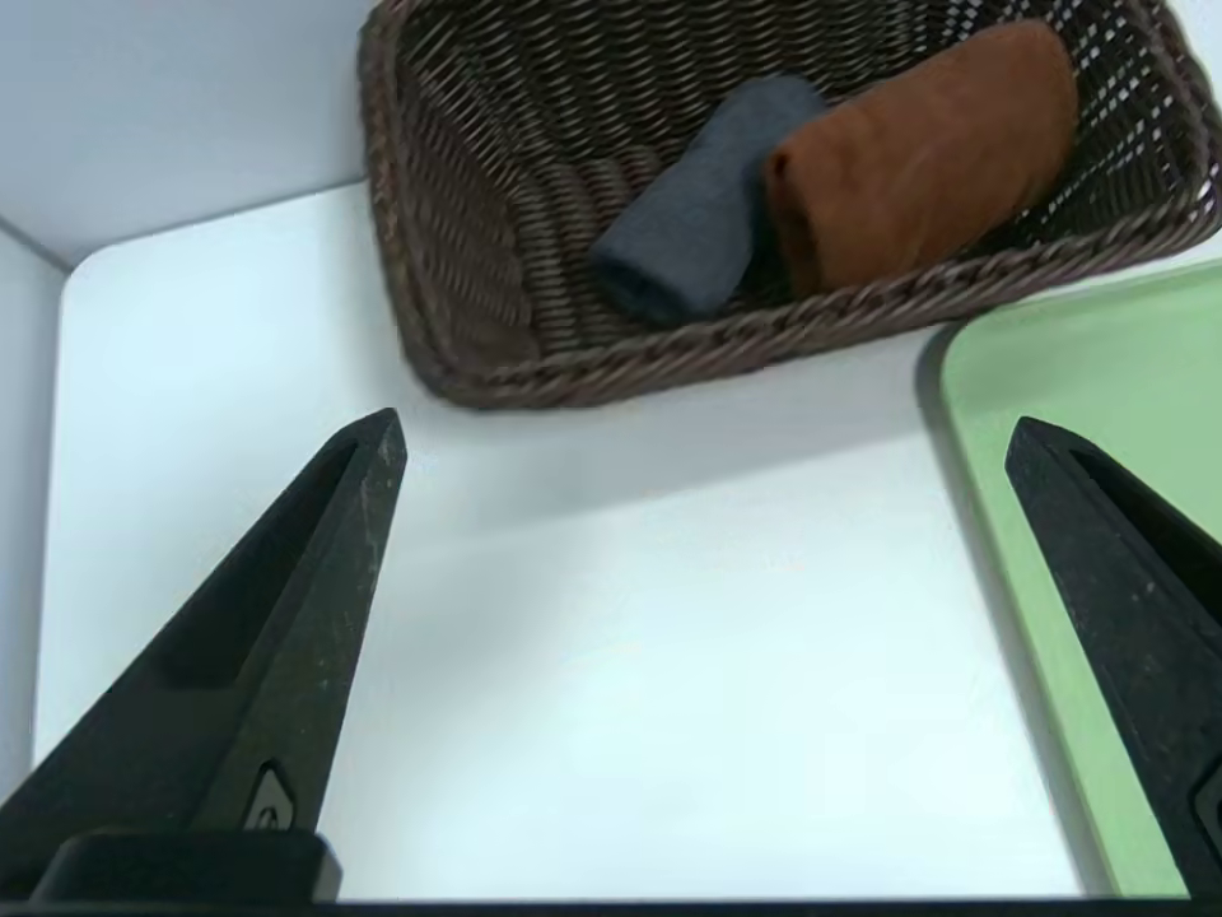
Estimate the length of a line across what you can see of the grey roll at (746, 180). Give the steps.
True span ≈ 12.5 cm
Opposite edges: (626, 313), (822, 98)
Apparent span = √((822 - 626)² + (313 - 98)²) = 291 px
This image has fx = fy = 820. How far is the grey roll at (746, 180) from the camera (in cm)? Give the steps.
Distance from the camera = focal length · true span / apparent span = 820 · 12.5 / 291 = 35.2 cm
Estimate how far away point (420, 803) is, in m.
0.336
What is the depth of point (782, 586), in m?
0.348
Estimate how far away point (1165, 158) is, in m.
0.290
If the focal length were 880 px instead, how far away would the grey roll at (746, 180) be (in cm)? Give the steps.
Distance from the camera = focal length · true span / apparent span = 880 · 12.5 / 291 = 37.8 cm
